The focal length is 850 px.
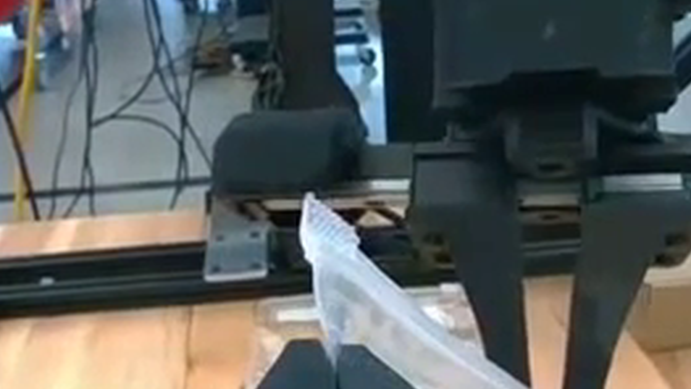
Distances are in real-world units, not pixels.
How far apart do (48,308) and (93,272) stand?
5.3cm

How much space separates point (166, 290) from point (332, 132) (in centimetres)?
46.5

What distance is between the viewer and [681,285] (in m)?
0.580

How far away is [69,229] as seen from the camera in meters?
0.781

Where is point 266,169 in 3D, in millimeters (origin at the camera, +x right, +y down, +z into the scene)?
(-23, -7, 238)

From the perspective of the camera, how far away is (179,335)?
2.075 feet

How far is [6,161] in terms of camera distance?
305.8 cm

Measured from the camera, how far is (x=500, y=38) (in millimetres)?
214

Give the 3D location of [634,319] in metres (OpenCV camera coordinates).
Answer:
(0.198, 0.087, 0.610)

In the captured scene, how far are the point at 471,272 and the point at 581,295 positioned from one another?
0.028 m

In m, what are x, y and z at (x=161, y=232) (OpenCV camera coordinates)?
(-0.171, 0.035, 0.771)

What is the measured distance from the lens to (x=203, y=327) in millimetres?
643

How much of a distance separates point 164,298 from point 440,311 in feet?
0.713

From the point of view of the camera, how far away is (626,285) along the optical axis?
225 millimetres

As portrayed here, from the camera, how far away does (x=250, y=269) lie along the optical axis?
0.684 meters

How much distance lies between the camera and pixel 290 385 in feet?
0.295
